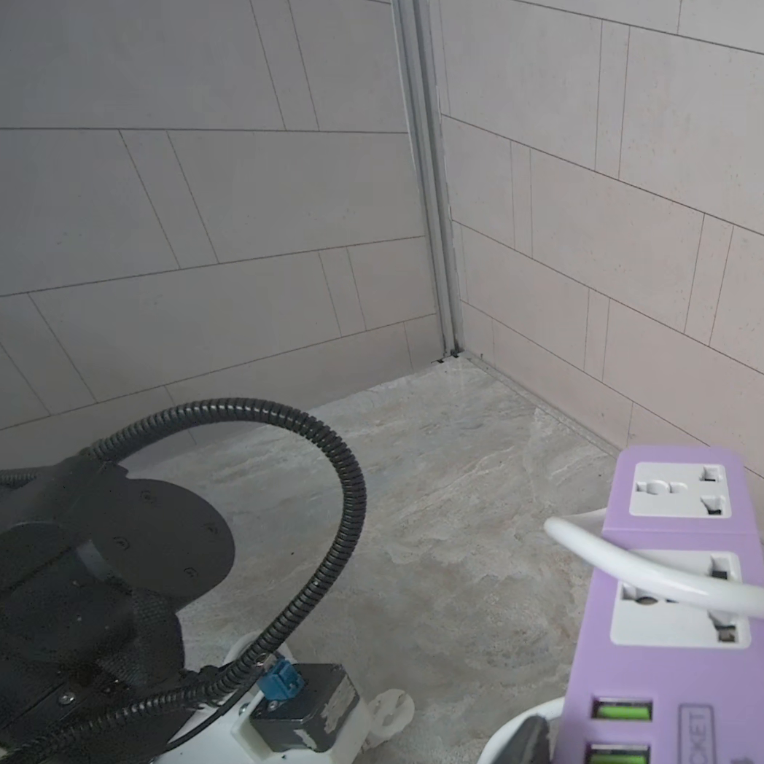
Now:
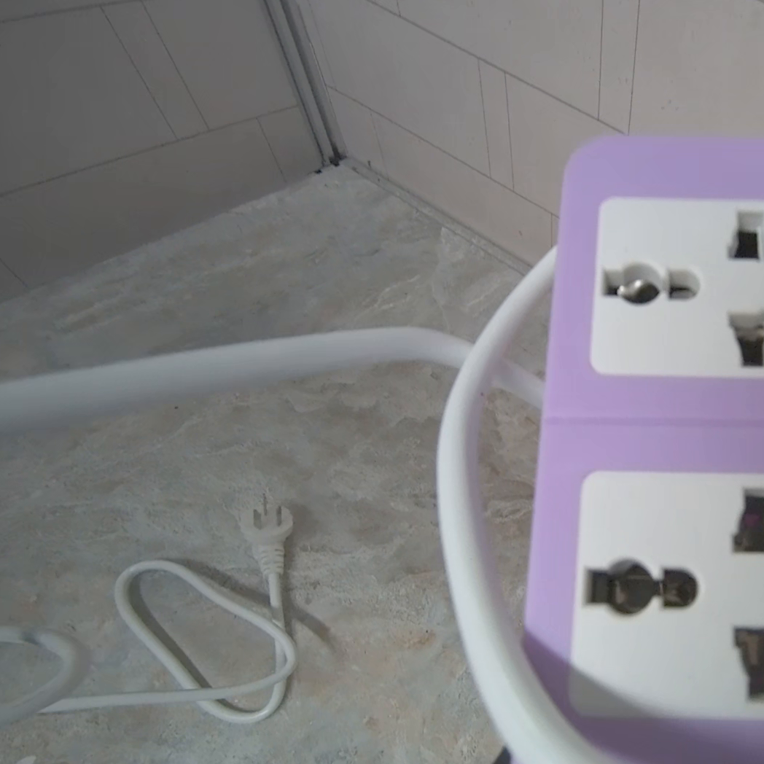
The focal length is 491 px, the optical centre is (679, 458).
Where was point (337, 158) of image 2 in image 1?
[456, 351]
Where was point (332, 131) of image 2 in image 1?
[457, 331]
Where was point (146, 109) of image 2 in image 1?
[328, 315]
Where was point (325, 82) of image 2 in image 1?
[463, 297]
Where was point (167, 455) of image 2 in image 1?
[275, 598]
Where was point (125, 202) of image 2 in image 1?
[290, 380]
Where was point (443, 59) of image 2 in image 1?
[563, 287]
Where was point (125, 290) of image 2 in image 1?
[273, 449]
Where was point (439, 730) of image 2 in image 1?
out of view
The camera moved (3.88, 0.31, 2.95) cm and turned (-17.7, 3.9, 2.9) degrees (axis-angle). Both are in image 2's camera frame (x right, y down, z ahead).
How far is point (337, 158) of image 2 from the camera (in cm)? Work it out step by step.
Same point in image 1: (456, 351)
Lens distortion: small, but non-square pixels can throw off triangulation
Depth ≈ 73.7 cm
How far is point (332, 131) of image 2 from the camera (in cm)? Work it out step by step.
Same point in image 1: (457, 331)
Lens distortion: small, but non-square pixels can throw off triangulation
Depth ≈ 71.0 cm
